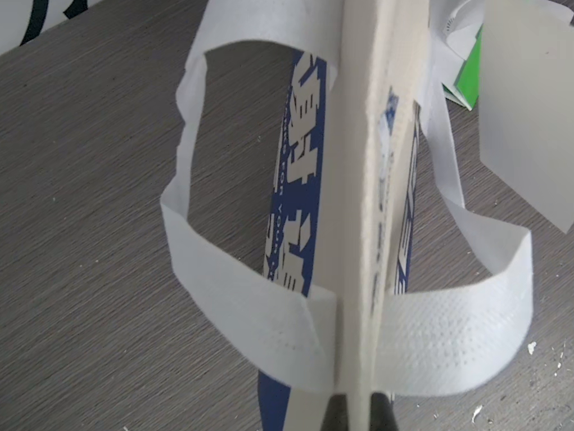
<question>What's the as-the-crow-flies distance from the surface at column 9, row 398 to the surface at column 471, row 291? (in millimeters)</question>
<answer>426 millimeters</answer>
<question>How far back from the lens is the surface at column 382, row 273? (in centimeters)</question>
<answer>7.6 centimeters</answer>
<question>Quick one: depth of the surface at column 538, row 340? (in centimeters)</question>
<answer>31.7 centimeters</answer>
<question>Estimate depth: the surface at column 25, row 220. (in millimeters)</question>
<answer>405 millimeters</answer>
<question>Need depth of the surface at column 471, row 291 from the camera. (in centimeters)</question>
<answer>8.9 centimeters</answer>
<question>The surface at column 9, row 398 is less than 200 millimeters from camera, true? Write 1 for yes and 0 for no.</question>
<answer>0</answer>
